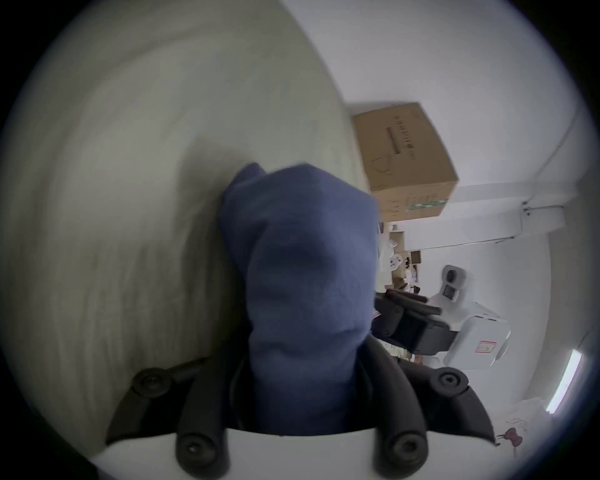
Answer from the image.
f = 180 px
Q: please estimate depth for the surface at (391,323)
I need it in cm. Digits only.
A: 13.8
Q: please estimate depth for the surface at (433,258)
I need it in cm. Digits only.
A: 263.4
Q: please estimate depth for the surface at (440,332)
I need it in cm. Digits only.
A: 11.2
